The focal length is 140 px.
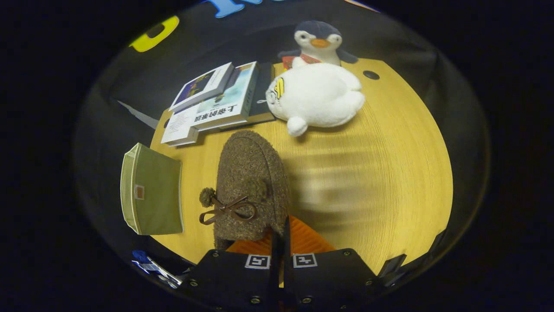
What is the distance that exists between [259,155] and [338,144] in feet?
0.629

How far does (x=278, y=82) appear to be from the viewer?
229 mm

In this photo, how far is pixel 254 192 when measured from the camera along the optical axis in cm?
11.6

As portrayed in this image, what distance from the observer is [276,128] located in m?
0.317

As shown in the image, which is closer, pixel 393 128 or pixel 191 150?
pixel 393 128

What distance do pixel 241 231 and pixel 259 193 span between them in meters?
0.041

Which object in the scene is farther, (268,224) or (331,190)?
(331,190)

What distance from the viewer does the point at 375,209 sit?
0.703 ft

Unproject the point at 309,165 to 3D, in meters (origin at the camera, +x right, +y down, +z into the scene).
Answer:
(0.053, 0.008, 0.274)

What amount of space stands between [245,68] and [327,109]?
1.047ft

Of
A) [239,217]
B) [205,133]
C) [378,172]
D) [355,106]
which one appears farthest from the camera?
[205,133]

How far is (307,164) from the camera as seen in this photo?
27.5 cm

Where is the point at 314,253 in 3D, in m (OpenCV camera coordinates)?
(0.020, 0.064, 0.068)

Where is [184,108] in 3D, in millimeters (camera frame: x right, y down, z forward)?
(-323, -202, 355)

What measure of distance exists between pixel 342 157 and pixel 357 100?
0.415ft

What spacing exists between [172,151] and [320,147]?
0.510 metres

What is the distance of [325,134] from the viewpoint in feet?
0.922

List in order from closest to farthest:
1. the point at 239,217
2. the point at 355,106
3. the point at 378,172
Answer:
the point at 239,217 → the point at 355,106 → the point at 378,172

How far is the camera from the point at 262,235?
0.100m

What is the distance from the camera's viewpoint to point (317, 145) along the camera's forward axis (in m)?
0.280

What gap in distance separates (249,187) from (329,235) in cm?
21.0

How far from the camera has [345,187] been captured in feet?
0.800

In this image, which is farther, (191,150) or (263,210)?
(191,150)
